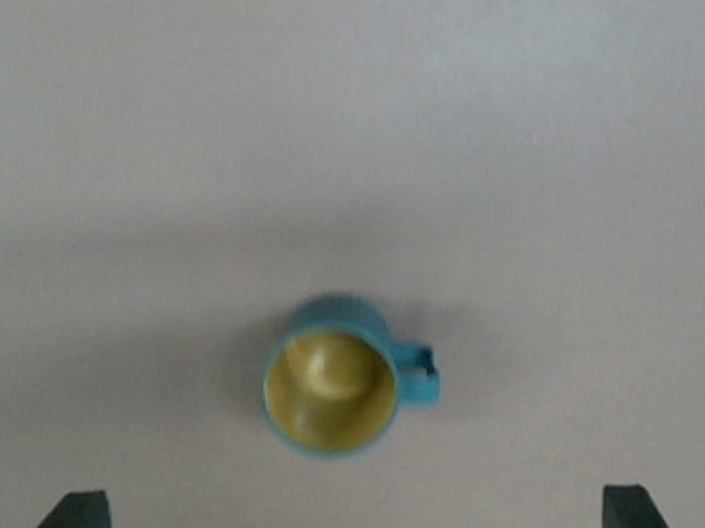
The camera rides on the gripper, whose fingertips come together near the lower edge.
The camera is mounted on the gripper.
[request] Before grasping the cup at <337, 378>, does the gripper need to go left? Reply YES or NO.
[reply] YES
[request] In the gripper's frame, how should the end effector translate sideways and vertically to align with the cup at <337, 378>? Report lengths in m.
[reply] left 0.037 m, down 0.109 m
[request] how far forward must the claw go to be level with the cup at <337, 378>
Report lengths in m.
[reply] ~0.398 m
